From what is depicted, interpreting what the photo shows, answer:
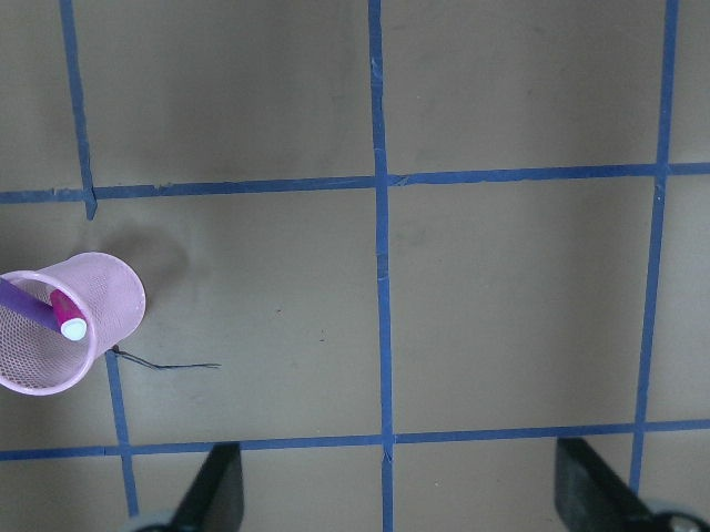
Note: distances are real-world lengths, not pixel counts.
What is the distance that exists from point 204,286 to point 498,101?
294mm

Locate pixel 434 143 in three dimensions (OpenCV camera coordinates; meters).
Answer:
(0.064, -0.102, 0.429)

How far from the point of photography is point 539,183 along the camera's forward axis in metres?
0.437

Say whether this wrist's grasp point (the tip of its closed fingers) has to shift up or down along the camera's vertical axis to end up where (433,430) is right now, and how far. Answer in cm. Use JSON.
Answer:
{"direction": "down", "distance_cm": 9.6}

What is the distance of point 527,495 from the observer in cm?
49.7

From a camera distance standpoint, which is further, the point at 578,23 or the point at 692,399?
the point at 692,399

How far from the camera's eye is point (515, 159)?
0.433 metres

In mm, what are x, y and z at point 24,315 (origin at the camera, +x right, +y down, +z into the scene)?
(-230, 34, 356)

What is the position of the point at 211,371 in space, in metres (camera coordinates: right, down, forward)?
(-0.132, 0.096, 0.467)

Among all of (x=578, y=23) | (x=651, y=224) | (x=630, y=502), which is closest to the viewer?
(x=630, y=502)

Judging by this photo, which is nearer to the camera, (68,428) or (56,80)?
(56,80)

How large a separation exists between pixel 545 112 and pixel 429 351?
0.744 feet

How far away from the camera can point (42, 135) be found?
42.4 centimetres

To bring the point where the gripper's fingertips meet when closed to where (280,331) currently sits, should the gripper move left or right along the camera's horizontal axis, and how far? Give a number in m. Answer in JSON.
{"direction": "left", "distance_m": 0.081}

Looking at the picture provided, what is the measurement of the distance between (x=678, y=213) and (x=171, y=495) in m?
0.528

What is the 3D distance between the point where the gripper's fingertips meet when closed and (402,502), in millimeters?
378

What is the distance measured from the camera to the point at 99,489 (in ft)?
1.605

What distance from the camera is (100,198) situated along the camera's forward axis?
43.5 cm

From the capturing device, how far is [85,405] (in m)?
0.472

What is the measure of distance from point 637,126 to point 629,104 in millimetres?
20

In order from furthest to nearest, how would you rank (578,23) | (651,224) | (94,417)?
(94,417) → (651,224) → (578,23)

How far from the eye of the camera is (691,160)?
1.425 feet

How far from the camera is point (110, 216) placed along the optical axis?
43.8 centimetres

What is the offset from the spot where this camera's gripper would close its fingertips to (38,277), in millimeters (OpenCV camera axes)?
(-229, -50, 190)

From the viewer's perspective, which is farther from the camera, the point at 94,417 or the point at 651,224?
the point at 94,417

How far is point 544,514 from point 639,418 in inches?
5.15

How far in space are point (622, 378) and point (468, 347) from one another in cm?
14.7
